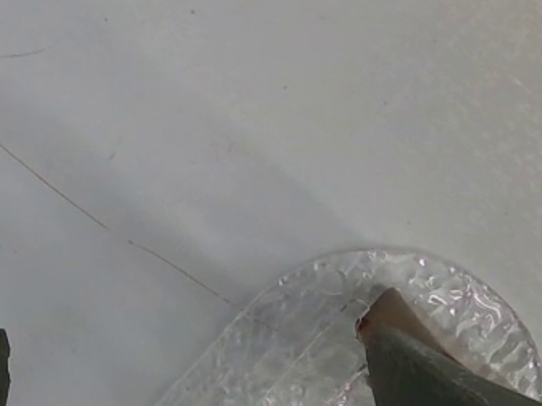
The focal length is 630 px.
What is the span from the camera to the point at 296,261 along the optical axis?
22.6cm

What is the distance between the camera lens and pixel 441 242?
0.225 metres

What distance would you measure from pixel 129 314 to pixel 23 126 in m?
0.079

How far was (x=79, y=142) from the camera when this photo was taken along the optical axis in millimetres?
224

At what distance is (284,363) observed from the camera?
227 mm

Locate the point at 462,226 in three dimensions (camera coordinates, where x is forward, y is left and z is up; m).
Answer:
(0.225, -0.065, -0.009)

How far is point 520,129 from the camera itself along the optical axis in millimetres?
222

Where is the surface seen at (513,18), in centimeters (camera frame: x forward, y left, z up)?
(22.0, -7.7, 5.9)

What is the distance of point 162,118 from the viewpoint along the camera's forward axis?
0.223m

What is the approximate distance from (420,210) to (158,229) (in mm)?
91

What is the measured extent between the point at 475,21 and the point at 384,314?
0.331 ft

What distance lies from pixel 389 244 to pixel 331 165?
0.112 ft

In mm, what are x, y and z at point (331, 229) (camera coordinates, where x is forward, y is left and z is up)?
(225, -21, -10)

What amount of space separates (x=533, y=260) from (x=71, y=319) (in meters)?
0.165

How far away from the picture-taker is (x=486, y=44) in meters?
0.221

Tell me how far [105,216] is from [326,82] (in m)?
0.091

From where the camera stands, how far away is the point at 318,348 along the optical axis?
0.226 m

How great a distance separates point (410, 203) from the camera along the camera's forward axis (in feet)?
0.736
